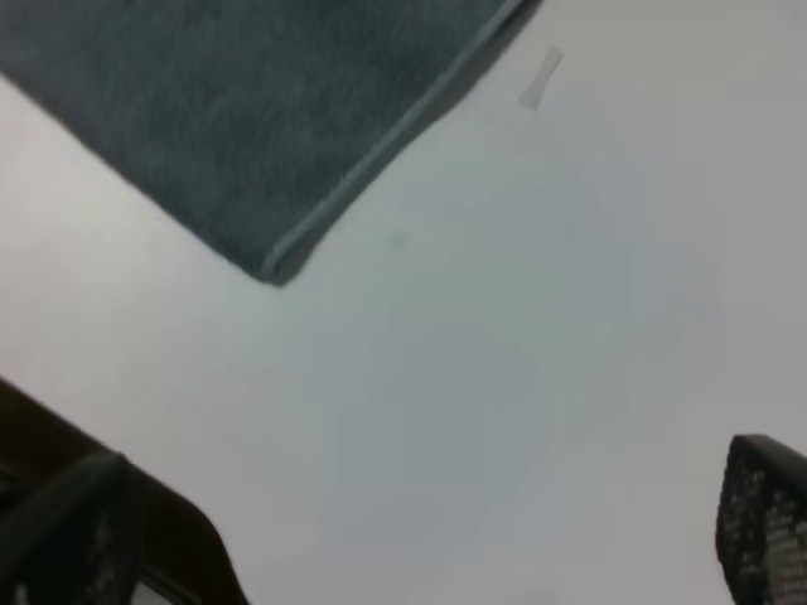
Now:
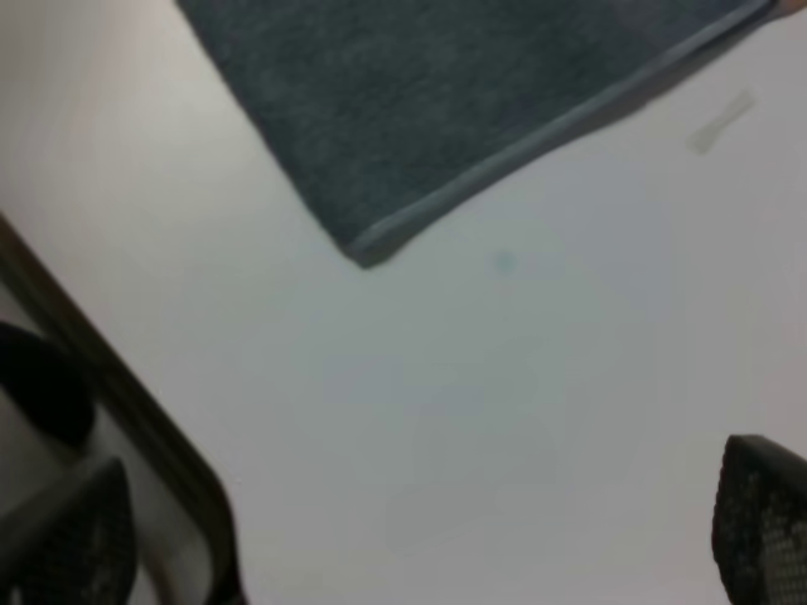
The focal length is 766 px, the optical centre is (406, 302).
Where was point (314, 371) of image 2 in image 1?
[264, 386]
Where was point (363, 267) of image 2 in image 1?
[279, 285]
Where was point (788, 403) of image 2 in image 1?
[677, 287]
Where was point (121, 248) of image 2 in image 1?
[59, 334]
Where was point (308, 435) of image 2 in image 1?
[275, 444]
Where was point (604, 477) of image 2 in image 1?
[544, 397]
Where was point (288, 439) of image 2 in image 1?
[258, 453]
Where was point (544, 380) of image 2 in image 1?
[466, 332]
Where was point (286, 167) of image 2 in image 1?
[186, 220]
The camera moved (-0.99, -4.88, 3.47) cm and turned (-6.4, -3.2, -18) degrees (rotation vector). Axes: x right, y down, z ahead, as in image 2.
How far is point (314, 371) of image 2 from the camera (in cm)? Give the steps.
In image 1: (264, 386)
Lens distortion: small
With the camera's turn undone = (264, 386) rotated by (6.4, 3.2, 18) degrees = (302, 260)
Disparity in y = 260 - 371 = -111 px
Pixels from centre = 260 - 302 = -42 px
Depth = (focal length * move down - pixels from centre * move ahead) / disparity = (766 * (-4.88) - (-42) * 3.47) / (-111) = (-3738.08 - (-145.74)) / (-111) = -3592.34 / (-111) = 32.4 cm
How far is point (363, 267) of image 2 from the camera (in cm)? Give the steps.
In image 1: (279, 285)
Lens distortion: small
With the camera's turn undone = (279, 285) rotated by (6.4, 3.2, 18) degrees = (346, 169)
Disparity in y = 169 - 267 = -98 px
Pixels from centre = 169 - 302 = -133 px
Depth = (focal length * move down - pixels from centre * move ahead) / disparity = (766 * (-4.88) - (-133) * 3.47) / (-98) = (-3738.08 - (-461.51)) / (-98) = -3276.57 / (-98) = 33.4 cm
